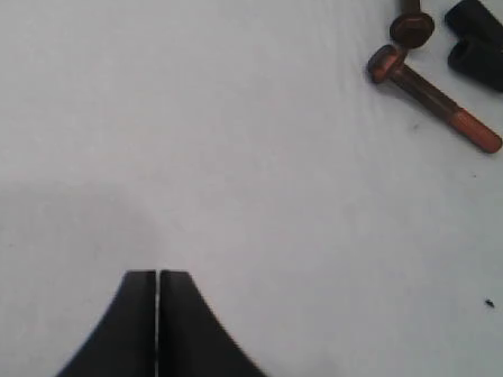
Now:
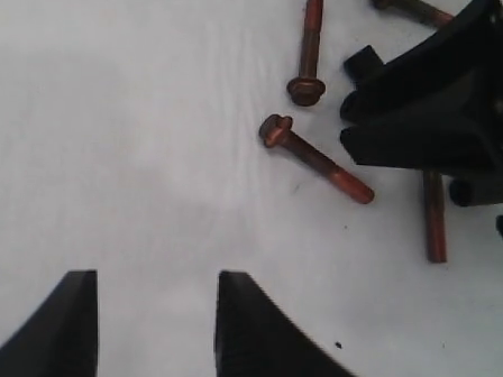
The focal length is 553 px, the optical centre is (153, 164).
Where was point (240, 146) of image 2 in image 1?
[346, 83]
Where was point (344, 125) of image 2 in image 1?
[453, 73]
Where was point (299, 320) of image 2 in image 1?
[440, 252]
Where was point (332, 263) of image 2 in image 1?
[467, 200]
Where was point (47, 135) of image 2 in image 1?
[145, 49]
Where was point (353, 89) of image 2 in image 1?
[457, 40]
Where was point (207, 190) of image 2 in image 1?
[316, 117]
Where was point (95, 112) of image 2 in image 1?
[193, 37]
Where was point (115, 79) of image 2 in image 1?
[209, 12]
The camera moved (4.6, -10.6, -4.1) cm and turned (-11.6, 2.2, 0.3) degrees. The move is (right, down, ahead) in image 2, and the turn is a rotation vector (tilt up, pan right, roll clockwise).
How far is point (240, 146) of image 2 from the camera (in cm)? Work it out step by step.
Match in image 1: (346, 83)
Lens distortion: small
With the camera's turn undone = (346, 83) rotated by (11.6, -2.2, -0.3) degrees = (331, -36)
Shift in y = -36 - 146 = -182 px
Pixels from centre = -36 - 164 = -200 px
Depth = (focal length × move down - pixels from centre × move ahead) / shift = (553 × (-10.6) - (-200) × (-4.1)) / (-182) = (-5861.8 - 820) / (-182) = -6681.8 / (-182) = 36.7 cm
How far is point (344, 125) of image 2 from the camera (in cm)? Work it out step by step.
Match in image 1: (453, 73)
Lens distortion: small
With the camera's turn undone = (453, 73) rotated by (11.6, -2.2, -0.3) degrees = (441, -46)
Shift in y = -46 - 125 = -171 px
Pixels from centre = -46 - 164 = -210 px
Depth = (focal length × move down - pixels from centre × move ahead) / shift = (553 × (-10.6) - (-210) × (-4.1)) / (-171) = (-5861.8 - 861) / (-171) = -6722.8 / (-171) = 39.3 cm
